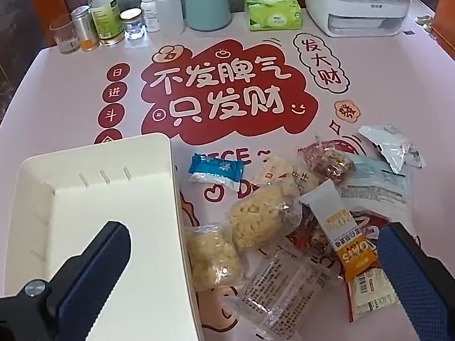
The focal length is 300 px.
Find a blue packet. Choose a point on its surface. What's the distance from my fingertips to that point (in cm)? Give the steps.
Where the fingertips would meet: at (249, 219), depth ≈ 13.1 cm
Blue packet: at (207, 170), depth ≈ 43.6 cm
Forward = object depth - fingertip depth = 43.6 - 13.1 = 30.5 cm
Right of the fingertips ≈ -6.2 cm
Down from the fingertips ≈ 0.8 cm
Total distance = √(forward² + right² + down²) = √(30.5² + (-6.2)² + 0.8²) = 31.1 cm
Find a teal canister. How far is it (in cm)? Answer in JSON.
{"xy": [207, 10], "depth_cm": 66.1}
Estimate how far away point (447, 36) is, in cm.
185.4
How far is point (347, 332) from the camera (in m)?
0.306
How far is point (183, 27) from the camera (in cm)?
70.5
